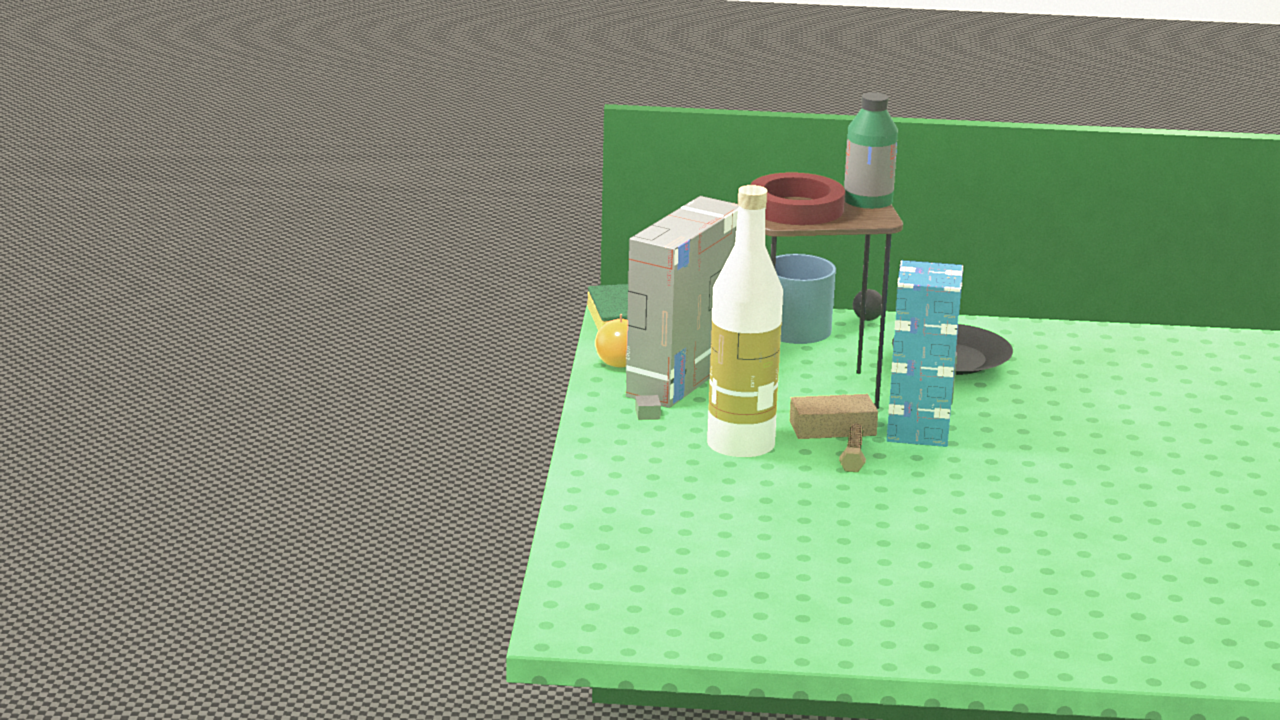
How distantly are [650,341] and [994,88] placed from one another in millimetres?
4026

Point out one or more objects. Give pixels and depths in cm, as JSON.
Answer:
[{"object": "bottle", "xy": [871, 155], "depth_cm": 277.8}]

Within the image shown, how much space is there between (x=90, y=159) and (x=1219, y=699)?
419.8 centimetres

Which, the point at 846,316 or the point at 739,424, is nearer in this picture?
the point at 739,424

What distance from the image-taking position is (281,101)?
6.407m

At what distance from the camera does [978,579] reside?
2.486m

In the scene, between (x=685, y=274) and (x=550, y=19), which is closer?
(x=685, y=274)

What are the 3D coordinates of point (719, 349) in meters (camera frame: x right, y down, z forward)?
(0.087, -0.012, 2.690)

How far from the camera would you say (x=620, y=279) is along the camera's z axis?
11.415 feet

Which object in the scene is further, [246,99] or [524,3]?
[524,3]

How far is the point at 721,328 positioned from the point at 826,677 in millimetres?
504

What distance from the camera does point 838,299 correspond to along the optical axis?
3469 mm

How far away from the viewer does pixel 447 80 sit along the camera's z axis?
6.607m

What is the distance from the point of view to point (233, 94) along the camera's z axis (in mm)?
6451

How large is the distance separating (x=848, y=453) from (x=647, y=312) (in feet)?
0.964

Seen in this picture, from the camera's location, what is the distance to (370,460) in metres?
4.506

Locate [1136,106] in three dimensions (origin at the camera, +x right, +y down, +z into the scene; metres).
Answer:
(1.324, -0.676, 6.552)

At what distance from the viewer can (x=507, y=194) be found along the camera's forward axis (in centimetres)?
581.1
